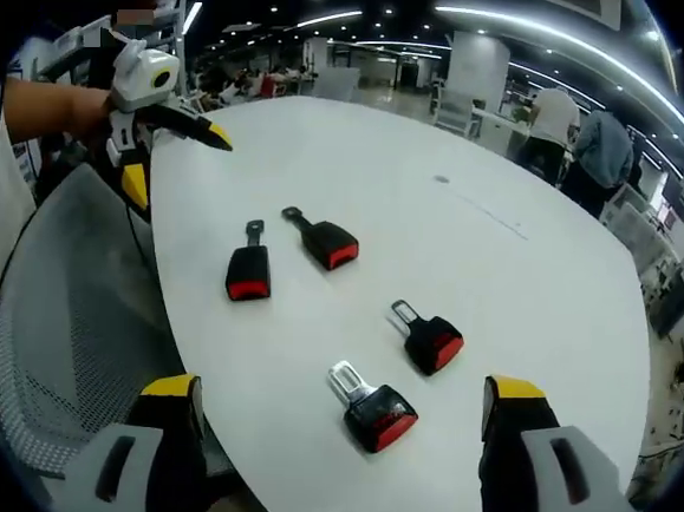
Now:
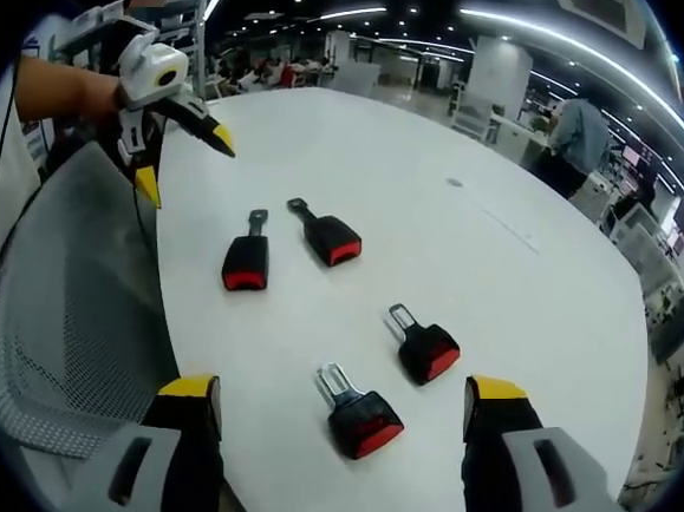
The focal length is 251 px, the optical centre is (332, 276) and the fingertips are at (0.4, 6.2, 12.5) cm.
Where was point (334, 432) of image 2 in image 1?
[351, 428]
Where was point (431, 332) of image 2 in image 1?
[434, 324]
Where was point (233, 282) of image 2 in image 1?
[237, 292]
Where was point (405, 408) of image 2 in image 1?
[416, 399]
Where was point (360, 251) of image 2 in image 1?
[358, 253]
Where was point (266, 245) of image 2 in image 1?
[266, 255]
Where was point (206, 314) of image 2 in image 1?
[212, 325]
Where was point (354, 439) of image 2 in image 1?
[372, 433]
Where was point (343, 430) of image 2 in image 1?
[360, 425]
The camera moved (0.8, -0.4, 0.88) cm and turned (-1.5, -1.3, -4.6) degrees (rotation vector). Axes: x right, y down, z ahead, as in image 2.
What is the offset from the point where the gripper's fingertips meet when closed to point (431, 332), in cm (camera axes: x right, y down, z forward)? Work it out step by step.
Same point in image 1: (434, 324)
Lens distortion: small
Corrected for the turn = (434, 324) rotated by (1.5, 1.3, 4.6) degrees = (436, 326)
Disparity in y = 326 - 332 = -6 px, too small to triangulate
Depth by eye ≈ 24.0 cm
Right of the camera ≈ 10.2 cm
Down from the camera ≈ 5.7 cm
From the fingertips = (right, down, depth) - fingertips = (10.2, 5.7, 24.0) - (0.4, 6.2, 12.5) = (9.8, -0.5, 11.5) cm
Between the fingers? no
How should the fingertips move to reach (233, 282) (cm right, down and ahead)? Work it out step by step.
Same point in image 1: (237, 292)
Lens distortion: small
Corrected for the turn = (237, 292) rotated by (1.5, 1.3, 4.6) degrees = (243, 278)
Disparity in x = 243 - 233 = 10 px
Pixels from centre = 243 - 332 = -89 px
Depth = (focal length * move right - pixels from centre * move ahead) / disparity = (251 * 0.8 - (-89) * 0.88) / 10 = (200.8 - (-78.32)) / 10 = 279.12 / 10 = 27.9 cm
Right of the camera ≈ -11.6 cm
Down from the camera ≈ 0.7 cm
From the fingertips = (right, down, depth) - fingertips = (-11.6, 0.7, 27.9) - (0.4, 6.2, 12.5) = (-12.0, -5.5, 15.4) cm
Between the fingers? no
